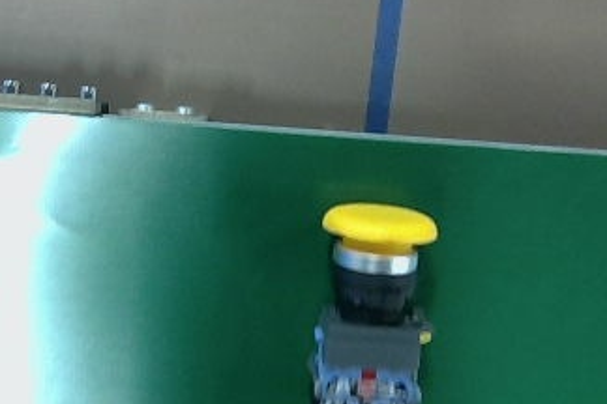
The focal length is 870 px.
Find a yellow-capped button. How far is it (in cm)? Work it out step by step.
Position in the image: (388, 229)
Edge pixels: (322, 221), (437, 236)
Size in the image = √((437 − 322)² + (236 − 221)²) = 116 px
True size ≈ 4.2 cm
Depth = focal length × true size ÷ size in the image = 870 × 4.2 ÷ 116 = 31.5 cm
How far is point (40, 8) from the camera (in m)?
0.382
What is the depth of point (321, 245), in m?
0.326
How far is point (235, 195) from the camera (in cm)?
32.3
